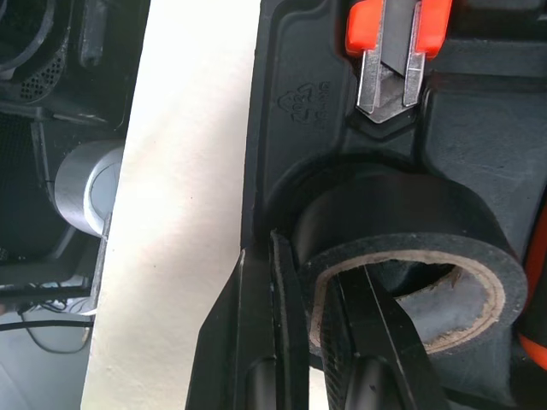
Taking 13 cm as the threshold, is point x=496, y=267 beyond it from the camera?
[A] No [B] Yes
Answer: A
